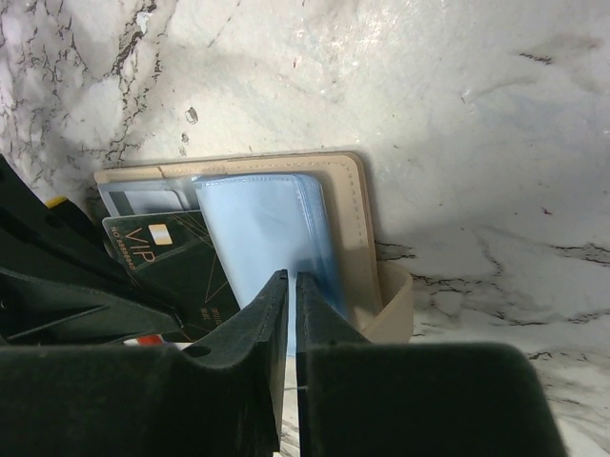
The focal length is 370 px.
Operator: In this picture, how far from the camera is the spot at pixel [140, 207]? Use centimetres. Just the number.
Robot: 18.2
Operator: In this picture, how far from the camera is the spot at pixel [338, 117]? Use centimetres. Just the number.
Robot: 11.4
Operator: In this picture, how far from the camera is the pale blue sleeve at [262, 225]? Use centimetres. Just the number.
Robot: 14.9
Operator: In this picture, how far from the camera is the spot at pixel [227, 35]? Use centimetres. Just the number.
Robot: 12.2
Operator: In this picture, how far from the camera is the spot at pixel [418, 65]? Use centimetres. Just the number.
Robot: 9.5
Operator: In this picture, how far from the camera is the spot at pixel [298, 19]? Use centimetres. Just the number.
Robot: 10.6
